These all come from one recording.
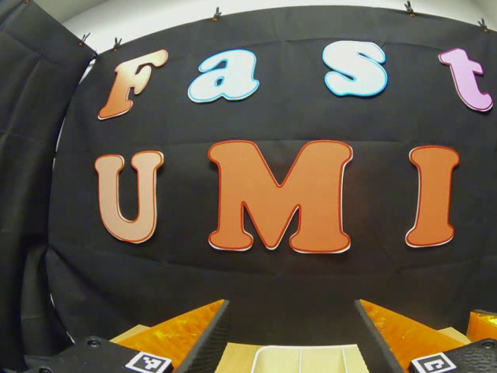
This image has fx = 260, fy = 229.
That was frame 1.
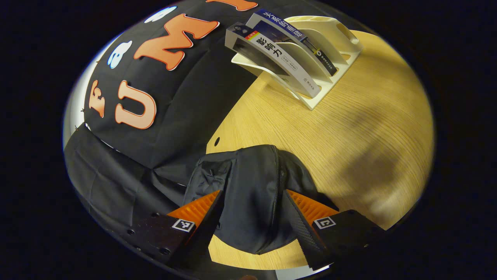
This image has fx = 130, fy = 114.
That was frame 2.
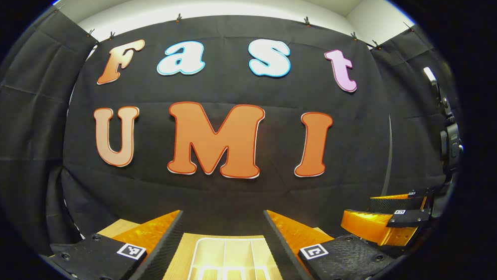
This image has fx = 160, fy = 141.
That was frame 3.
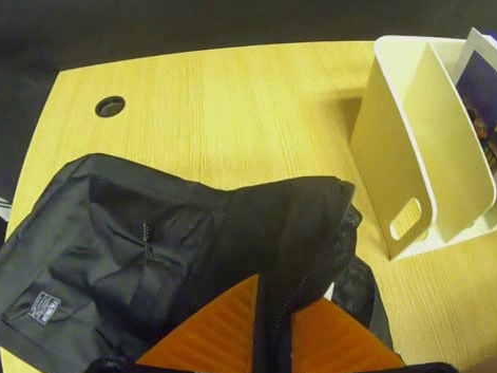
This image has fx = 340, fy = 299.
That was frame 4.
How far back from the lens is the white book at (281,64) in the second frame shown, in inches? 6.9 in
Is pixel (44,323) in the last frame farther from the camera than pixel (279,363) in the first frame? no
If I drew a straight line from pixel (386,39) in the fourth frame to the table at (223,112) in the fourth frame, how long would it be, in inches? 11.7 in
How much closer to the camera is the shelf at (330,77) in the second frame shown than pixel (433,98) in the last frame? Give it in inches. 7.5 in
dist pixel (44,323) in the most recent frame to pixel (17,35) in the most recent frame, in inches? 22.0 in
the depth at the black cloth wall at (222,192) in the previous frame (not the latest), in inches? 25.0 in
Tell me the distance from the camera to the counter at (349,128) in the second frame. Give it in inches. 6.2 in
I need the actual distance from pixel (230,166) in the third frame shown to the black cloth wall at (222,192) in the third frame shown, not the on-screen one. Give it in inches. 5.4 in
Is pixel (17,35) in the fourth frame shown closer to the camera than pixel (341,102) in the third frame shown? yes
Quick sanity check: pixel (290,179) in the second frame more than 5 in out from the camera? yes
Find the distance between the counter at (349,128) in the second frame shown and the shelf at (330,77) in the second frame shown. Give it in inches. 5.9 in
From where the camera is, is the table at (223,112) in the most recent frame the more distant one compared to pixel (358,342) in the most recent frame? yes
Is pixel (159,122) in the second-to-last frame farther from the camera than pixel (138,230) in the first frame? no
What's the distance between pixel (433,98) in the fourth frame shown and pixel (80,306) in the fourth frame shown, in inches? 20.2 in
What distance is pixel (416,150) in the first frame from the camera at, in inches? 22.6 in
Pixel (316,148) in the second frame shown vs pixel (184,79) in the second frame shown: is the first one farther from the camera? no
